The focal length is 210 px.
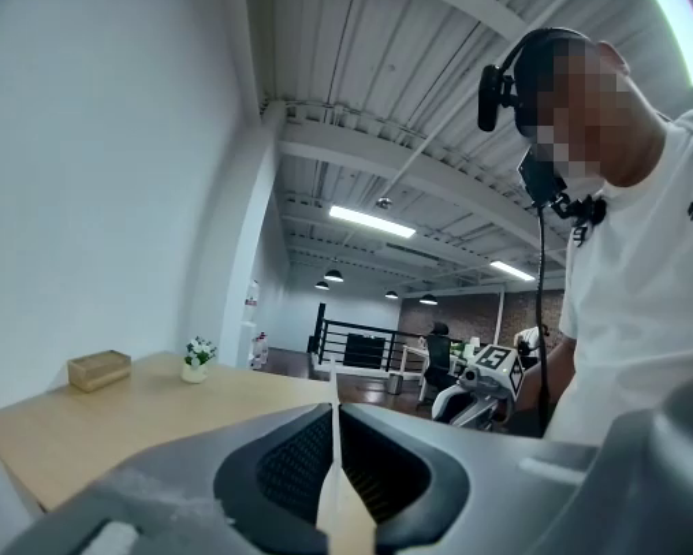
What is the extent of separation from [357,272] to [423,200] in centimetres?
204.0

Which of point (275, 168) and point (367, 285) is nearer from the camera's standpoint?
point (275, 168)

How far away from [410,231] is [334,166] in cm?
118.9

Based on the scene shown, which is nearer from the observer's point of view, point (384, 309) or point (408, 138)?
point (408, 138)

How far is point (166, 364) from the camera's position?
2.279 feet

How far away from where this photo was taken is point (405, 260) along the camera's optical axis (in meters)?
4.12

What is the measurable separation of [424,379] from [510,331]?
252.3 cm

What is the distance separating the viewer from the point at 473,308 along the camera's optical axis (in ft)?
13.92

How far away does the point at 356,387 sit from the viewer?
8.908ft

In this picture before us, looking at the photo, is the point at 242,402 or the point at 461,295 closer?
the point at 242,402

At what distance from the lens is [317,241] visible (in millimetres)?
4061

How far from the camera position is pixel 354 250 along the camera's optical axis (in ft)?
13.61

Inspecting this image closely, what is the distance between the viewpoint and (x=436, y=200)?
2.54 m

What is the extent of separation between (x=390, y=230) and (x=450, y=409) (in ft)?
7.73

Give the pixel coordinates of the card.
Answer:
[336,431]

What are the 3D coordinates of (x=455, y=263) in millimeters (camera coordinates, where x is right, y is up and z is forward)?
(2197, 314, 3974)

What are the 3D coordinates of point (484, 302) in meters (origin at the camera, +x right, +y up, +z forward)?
(3.020, -0.495, 4.108)

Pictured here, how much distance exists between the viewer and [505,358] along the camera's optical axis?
0.937 feet
